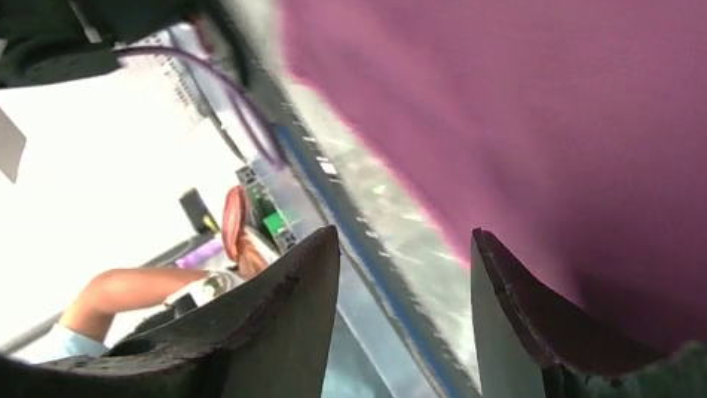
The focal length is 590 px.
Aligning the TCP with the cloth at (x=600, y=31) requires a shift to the right.
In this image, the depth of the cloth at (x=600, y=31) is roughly 94 mm.
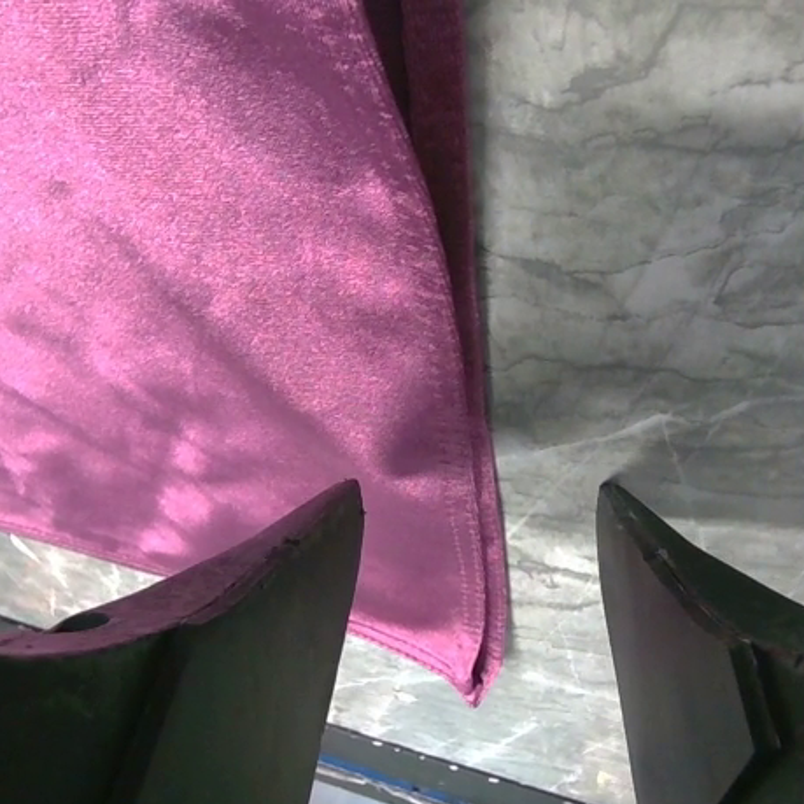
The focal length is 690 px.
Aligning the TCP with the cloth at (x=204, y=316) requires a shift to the left.
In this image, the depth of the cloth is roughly 142 mm.
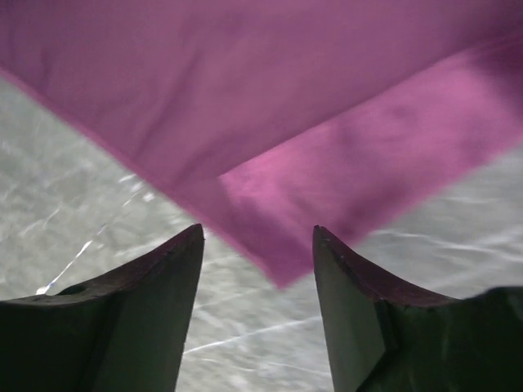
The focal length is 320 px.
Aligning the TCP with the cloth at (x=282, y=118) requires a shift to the right.
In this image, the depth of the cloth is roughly 203 mm.
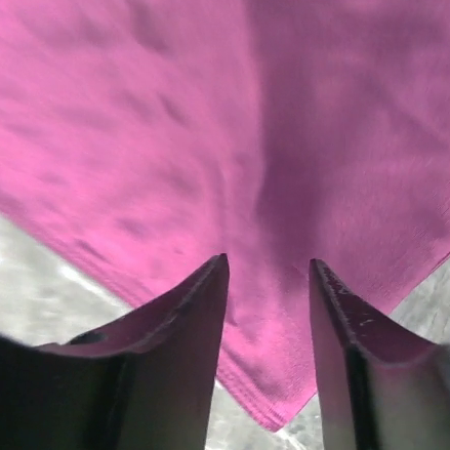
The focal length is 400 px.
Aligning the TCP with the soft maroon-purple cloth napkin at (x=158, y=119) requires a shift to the left.
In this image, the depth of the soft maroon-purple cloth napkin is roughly 179 mm.
